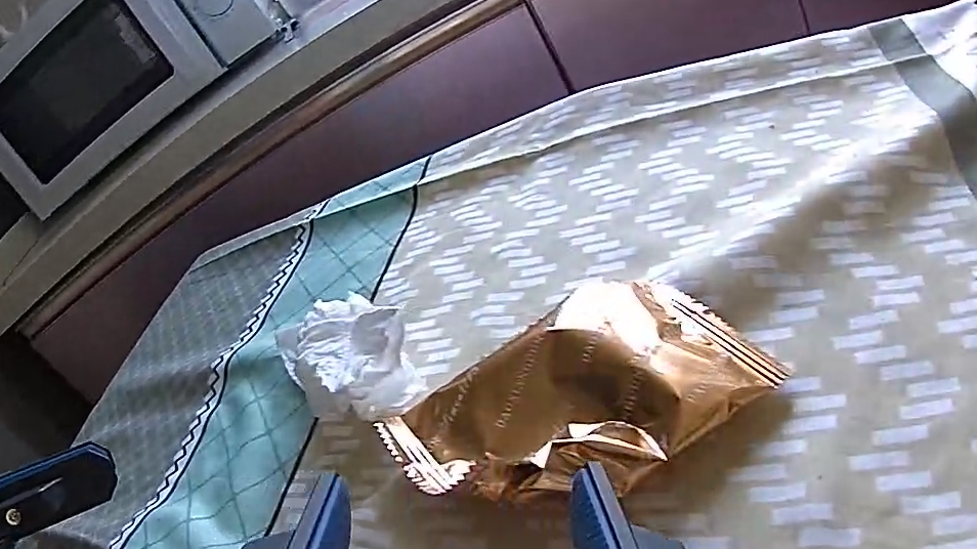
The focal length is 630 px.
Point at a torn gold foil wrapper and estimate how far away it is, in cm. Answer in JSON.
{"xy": [587, 407], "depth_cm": 18.2}
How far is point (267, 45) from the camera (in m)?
0.781
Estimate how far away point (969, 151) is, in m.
0.174
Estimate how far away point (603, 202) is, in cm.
27.2
